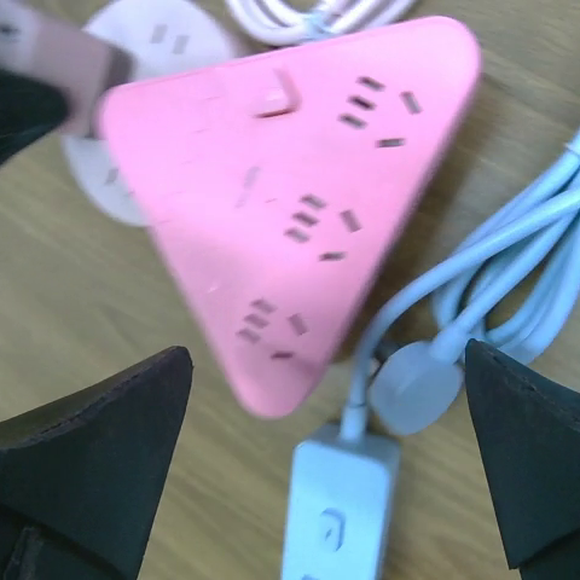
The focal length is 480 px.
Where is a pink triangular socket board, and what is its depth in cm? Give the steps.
Location: (277, 169)
Edges: (281, 49), (345, 332)
Span in pixels = sqrt((345 - 281)^2 + (332 - 49)^2) = 290 px
True span: about 9.6 cm
Distance from the camera = focal length * true span / span in pixels = 480 * 9.6 / 290 = 15.9 cm
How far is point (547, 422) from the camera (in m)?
0.09
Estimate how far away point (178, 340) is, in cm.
25.7
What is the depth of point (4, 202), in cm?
29.0
